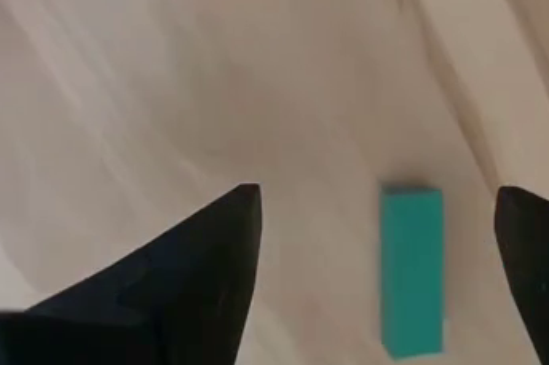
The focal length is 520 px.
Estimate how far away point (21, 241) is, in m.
0.198
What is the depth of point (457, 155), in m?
0.238
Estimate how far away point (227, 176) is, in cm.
21.5
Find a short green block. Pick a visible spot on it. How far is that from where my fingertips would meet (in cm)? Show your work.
Where the fingertips would meet: at (382, 216), depth ~ 11.0 cm
Short green block: at (410, 273), depth ~ 22.0 cm
Forward = object depth - fingertip depth = 22.0 - 11.0 = 11.0 cm
Right of the fingertips ~ 2.2 cm
Down from the fingertips ~ 4.4 cm
Straight-line distance = sqrt(forward**2 + right**2 + down**2) = sqrt(11.0**2 + 2.2**2 + 4.4**2) = 12.0 cm
